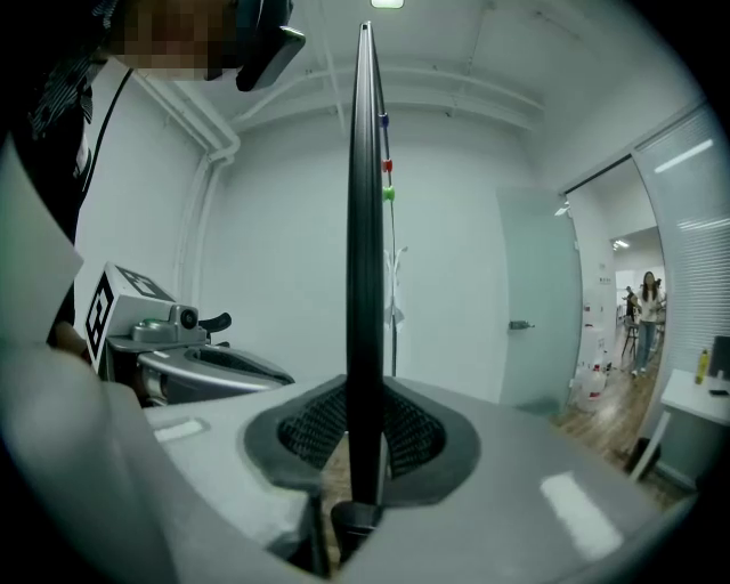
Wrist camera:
### Give the depth of the surface at (x=457, y=191) relative to the camera. I need it in feet.
4.6

### Where in the image do you see a door, and how far from the camera (in feet)? Answer "n/a" if you can't see it.
(x=525, y=307), 4.2 ft

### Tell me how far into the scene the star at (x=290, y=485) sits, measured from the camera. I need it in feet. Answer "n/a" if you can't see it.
n/a

### In three-dimensional space, how far apart are the surface at (x=250, y=341) and the surface at (x=489, y=193)? I need it in feet.
9.1

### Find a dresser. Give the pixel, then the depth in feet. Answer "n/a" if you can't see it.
n/a

